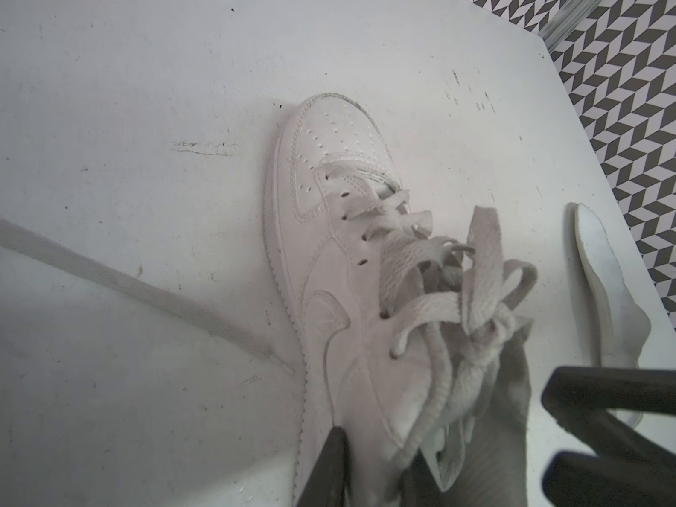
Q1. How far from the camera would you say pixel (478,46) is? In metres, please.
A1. About 0.446 m.

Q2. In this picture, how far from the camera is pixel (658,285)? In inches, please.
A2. It's roughly 19.3 in from the lens.

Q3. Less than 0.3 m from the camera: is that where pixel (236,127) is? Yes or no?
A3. yes

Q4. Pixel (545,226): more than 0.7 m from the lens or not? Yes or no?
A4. no

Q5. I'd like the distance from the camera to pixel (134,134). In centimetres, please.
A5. The camera is 18.0 cm from pixel (134,134).

